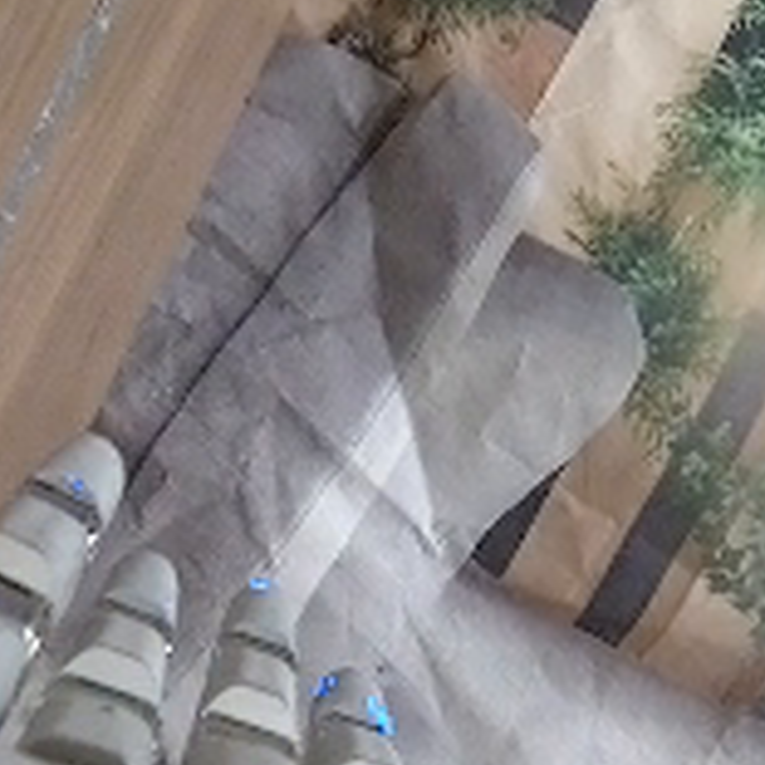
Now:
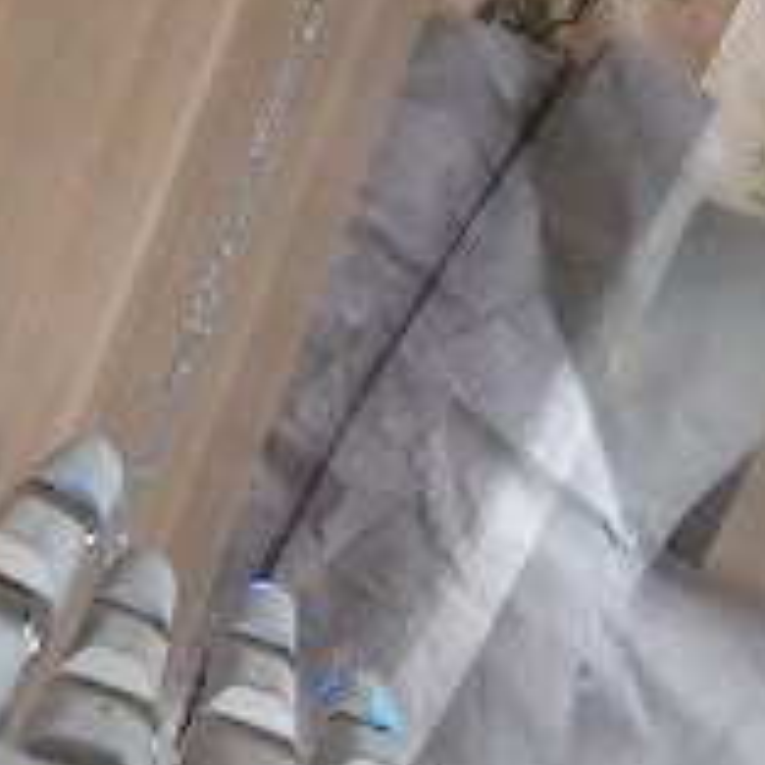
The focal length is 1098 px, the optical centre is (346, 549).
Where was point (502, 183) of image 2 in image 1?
[341, 199]
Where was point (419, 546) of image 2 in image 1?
[236, 535]
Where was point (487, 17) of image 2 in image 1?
[336, 40]
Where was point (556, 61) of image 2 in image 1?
[397, 89]
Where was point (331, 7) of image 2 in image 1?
[131, 3]
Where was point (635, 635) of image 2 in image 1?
[436, 636]
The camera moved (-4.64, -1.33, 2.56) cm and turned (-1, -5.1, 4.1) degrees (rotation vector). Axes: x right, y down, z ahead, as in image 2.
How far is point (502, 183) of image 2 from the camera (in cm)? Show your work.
Match in image 1: (341, 199)
Lens distortion: small, but non-square pixels can throw off triangulation
Estimated depth ≈ 59.7 cm
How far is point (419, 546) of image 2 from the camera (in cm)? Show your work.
Match in image 1: (236, 535)
Lens distortion: small
Without the rotation = (236, 535) rotated by (1, 5.1, -4.1) degrees = (333, 520)
Parallax in x = 333 - 419 = -86 px
Pixels from centre = 333 - 346 = -13 px
Depth = (focal length · move right - pixels from centre · move ahead) / parallax = (1098 · (-4.64) - (-13) · 2.56) / (-86) = (-5094.72 - (-33.28)) / (-86) = -5061.44 / (-86) = 58.9 cm
